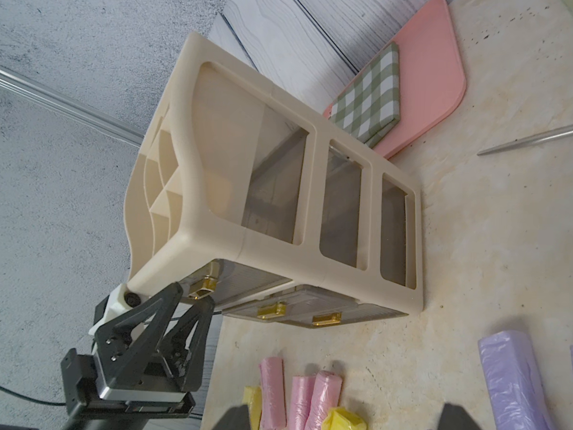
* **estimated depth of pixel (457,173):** 34.0 centimeters
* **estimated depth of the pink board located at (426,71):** 43.4 centimeters
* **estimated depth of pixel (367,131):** 49.1 centimeters
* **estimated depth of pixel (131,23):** 62.8 centimeters
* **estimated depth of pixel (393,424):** 31.5 centimeters
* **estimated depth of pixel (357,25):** 52.9 centimeters
